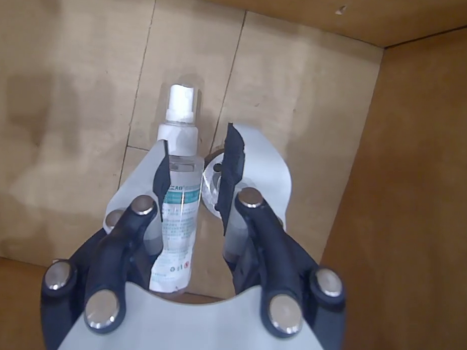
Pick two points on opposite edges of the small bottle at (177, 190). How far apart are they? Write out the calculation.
Real size ~ 13.3 cm
Edges: (173, 294), (183, 86)
Size in the image = sqrt((183 - 173)**2 + (294 - 86)**2) = 208 px
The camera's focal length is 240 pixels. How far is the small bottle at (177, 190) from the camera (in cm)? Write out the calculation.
Depth = focal length * real size / size in the image = 240 * 13.3 / 208 = 15.3 cm
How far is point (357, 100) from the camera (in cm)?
18.0
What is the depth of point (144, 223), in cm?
8.2
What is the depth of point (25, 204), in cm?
17.6
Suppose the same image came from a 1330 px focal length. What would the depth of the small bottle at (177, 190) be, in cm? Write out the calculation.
Depth = focal length * real size / size in the image = 1330 * 13.3 / 208 = 85.0 cm
